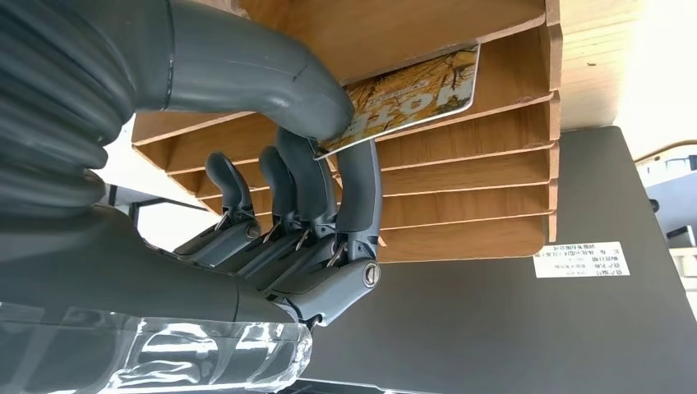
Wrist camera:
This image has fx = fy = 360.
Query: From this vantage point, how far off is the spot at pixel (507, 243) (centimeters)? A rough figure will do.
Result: 21
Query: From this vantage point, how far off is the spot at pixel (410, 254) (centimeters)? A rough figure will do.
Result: 24
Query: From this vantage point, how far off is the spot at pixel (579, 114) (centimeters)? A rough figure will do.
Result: 33
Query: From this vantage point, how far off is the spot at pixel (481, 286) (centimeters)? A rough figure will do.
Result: 31
